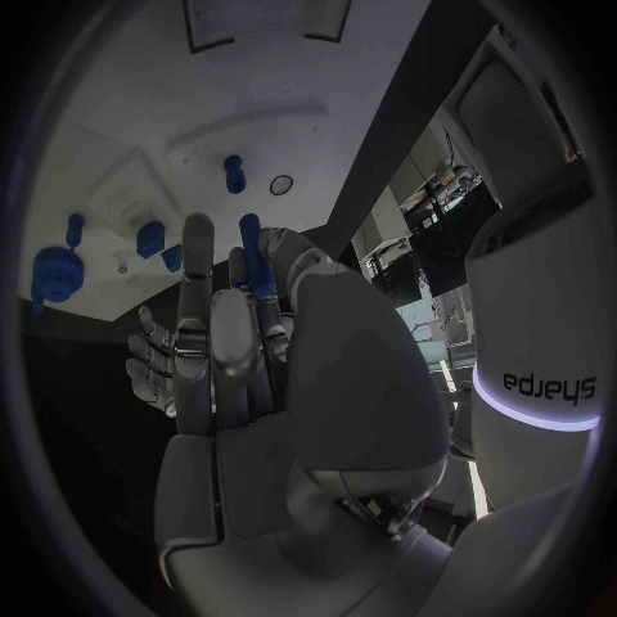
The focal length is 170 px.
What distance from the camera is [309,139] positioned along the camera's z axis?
108mm

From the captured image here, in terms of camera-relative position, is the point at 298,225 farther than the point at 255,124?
Yes

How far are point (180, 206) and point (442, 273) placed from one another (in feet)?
4.09

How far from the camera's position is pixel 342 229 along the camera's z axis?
0.31m

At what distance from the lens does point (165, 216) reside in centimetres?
10.5

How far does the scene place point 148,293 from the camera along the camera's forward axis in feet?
0.61

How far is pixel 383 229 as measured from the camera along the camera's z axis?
126.4 centimetres

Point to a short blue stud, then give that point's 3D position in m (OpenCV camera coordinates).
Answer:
[235, 171], at (-0.045, -0.073, 0.096)

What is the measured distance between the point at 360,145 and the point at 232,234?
0.514 feet

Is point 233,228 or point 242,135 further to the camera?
point 233,228

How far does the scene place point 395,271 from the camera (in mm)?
1470

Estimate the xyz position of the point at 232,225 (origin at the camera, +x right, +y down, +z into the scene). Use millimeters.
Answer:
(-76, -69, 166)

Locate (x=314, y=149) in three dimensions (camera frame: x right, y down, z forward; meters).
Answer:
(0.008, -0.104, 0.119)

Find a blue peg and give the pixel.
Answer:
(253,261)

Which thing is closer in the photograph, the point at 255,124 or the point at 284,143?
the point at 255,124

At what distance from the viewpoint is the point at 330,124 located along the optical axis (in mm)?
105

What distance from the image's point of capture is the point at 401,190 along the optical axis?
85.2cm

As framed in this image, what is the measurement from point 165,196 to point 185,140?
0.04 metres

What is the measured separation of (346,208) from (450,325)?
3.68 metres
